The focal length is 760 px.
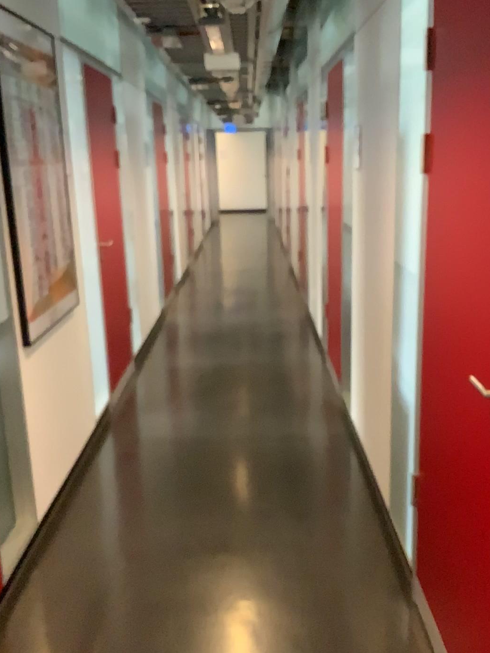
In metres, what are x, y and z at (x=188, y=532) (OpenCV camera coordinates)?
(-0.24, 0.89, 3.27)

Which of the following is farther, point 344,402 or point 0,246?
point 344,402

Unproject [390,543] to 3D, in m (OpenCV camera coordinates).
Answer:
(0.60, 0.90, 3.11)

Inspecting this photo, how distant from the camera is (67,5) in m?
4.09

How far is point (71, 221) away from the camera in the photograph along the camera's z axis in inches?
156

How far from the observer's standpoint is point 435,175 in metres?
2.28

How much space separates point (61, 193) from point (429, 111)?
80.6 inches

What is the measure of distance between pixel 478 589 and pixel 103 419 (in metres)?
3.19

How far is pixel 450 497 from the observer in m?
2.19

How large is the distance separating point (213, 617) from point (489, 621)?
1.13 m

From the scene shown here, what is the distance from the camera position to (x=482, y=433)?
1.86 metres

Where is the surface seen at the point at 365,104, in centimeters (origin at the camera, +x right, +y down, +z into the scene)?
(53, -98, 340)

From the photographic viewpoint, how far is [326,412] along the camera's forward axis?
4.75 metres

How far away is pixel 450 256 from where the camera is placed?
2.16 meters

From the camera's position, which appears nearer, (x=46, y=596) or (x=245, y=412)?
(x=46, y=596)

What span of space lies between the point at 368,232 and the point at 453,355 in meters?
1.40

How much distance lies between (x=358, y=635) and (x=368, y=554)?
0.55 metres

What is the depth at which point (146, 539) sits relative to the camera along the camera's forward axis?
322 centimetres

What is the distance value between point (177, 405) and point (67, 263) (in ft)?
4.76

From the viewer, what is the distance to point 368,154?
3347 mm
